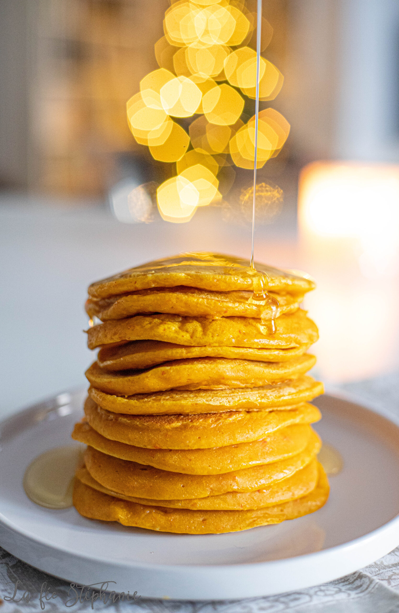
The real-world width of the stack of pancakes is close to 9.8 cm.
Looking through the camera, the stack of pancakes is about 32.7 cm away.
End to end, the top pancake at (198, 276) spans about 9.4 cm.
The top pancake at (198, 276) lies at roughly 32.8 cm from the camera.
